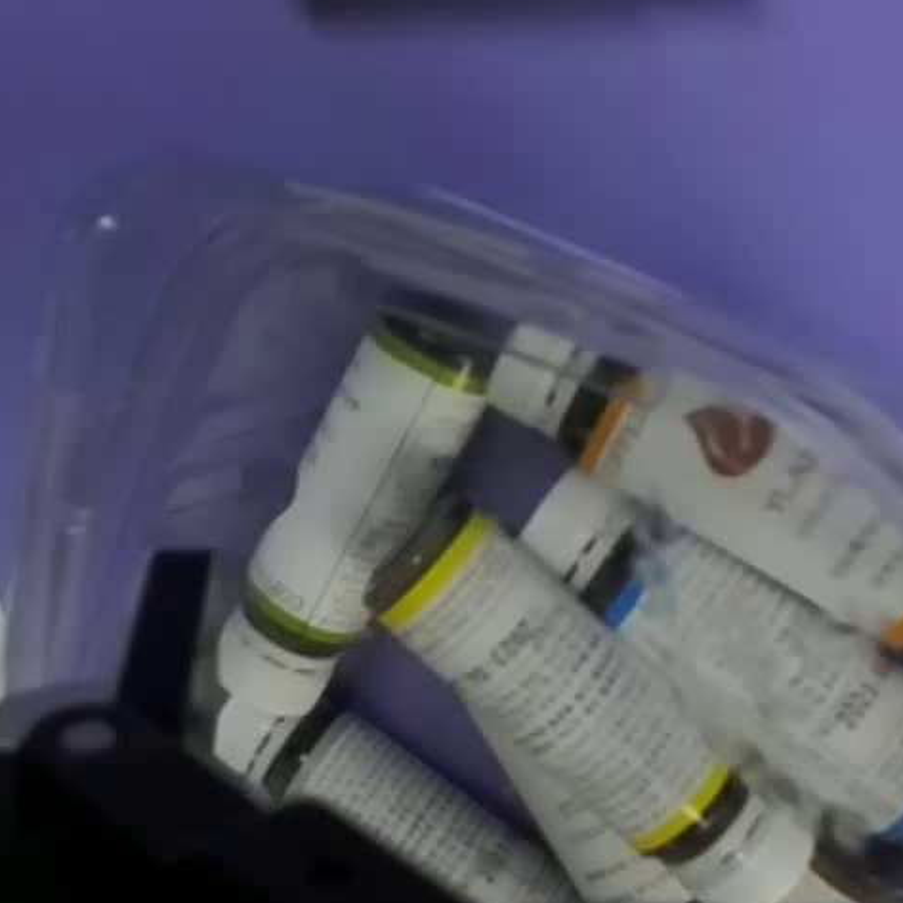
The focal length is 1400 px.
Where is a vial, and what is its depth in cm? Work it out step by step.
Location: (793, 688)
Endpoints: (678, 692), (754, 573)
Size in the image = sqrt((754 - 678)**2 + (692 - 573)**2) = 141 px
True size ~ 2.2 cm
Depth = focal length * true size / size in the image = 1400 * 2.2 / 141 = 21.8 cm
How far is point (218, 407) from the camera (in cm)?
23.3
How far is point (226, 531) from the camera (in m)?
0.25
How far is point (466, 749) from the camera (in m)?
0.26
